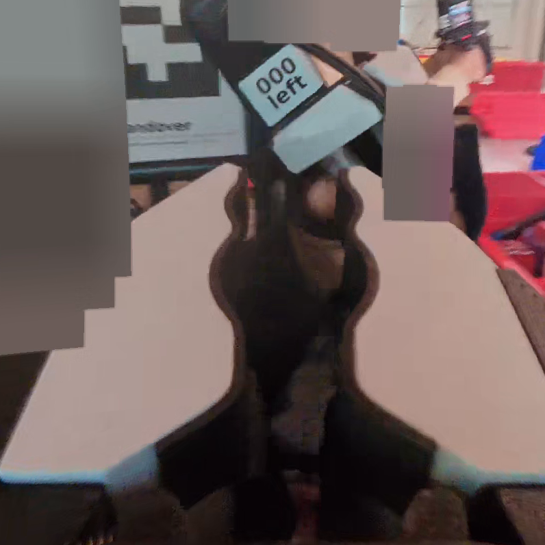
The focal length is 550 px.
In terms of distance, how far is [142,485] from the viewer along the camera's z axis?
68 millimetres

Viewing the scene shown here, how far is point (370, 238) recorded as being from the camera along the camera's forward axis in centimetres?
10.1

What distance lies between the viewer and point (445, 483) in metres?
0.067

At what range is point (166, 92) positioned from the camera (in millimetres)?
576

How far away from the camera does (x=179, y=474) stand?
0.072 metres

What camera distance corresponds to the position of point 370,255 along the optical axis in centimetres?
9.7

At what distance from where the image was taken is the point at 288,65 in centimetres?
25.4
